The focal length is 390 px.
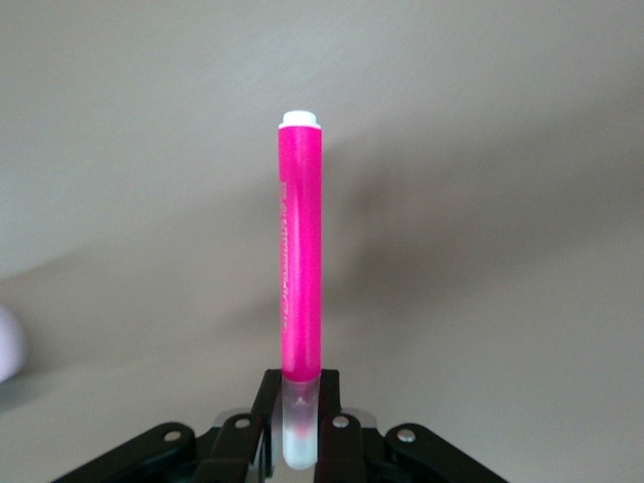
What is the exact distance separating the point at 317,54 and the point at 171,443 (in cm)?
20.2

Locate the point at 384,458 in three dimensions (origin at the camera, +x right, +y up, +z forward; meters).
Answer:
(0.017, -0.059, 0.108)

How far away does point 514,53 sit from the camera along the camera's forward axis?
0.22 meters

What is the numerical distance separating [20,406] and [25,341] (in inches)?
2.44

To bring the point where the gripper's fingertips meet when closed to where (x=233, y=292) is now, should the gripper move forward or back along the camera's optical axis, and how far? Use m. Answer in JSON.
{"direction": "forward", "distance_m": 0.106}

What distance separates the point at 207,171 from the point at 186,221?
0.04 m

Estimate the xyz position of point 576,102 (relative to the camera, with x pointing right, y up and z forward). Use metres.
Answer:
(0.146, 0.084, 0.225)

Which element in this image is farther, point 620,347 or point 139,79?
point 620,347

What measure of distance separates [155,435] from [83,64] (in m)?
0.22

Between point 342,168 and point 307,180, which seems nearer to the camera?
point 307,180

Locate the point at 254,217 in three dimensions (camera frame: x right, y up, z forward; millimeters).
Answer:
(-46, 18, 253)

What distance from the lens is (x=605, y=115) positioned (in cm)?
22.7

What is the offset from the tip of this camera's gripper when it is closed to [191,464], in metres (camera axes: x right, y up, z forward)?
(-0.026, 0.002, -0.058)

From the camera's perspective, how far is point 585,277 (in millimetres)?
260

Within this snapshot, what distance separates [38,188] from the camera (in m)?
0.25

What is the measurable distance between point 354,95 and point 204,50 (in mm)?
89

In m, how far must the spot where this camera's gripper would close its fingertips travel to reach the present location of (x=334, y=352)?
0.12

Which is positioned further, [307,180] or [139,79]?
[139,79]

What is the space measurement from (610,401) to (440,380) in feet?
0.43

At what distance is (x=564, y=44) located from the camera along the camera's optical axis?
0.21 m

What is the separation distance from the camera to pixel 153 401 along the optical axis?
0.994 feet

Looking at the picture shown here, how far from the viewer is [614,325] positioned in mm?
271

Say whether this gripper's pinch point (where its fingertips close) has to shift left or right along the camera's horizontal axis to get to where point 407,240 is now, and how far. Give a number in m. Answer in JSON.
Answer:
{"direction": "right", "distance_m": 0.064}

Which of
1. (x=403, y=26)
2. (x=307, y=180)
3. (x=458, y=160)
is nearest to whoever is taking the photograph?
(x=307, y=180)

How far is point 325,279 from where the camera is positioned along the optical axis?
0.27 m

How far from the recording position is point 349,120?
0.760 feet

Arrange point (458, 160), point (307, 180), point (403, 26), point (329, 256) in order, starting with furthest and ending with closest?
point (329, 256)
point (458, 160)
point (403, 26)
point (307, 180)
